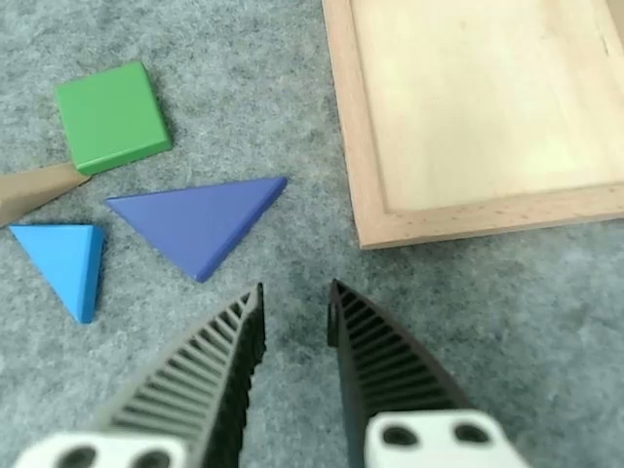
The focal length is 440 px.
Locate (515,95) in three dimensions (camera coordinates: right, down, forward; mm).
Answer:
(77, -53, 166)

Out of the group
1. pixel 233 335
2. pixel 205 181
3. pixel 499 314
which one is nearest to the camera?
pixel 233 335

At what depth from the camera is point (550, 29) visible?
173 millimetres

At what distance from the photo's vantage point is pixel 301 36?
182 mm

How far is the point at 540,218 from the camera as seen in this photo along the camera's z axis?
0.488 ft

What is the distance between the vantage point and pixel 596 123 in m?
0.161

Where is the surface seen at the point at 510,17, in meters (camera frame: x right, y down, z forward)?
(0.079, -0.087, 0.176)

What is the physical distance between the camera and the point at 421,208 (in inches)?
6.16

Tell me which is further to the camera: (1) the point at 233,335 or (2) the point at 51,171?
(2) the point at 51,171

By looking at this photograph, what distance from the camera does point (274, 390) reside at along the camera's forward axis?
0.146 m

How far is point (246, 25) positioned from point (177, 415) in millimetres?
160

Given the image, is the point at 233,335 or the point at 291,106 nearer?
the point at 233,335

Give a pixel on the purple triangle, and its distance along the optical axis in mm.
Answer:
(199,222), 155 mm

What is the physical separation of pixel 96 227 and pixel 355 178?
0.095m

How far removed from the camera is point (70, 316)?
15.9cm

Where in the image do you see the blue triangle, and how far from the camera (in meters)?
(65, 263), 0.155 meters

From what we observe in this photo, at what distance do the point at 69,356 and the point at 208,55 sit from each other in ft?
0.418

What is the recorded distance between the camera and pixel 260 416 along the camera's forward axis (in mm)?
144

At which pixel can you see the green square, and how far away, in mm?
[112,115], 168 mm
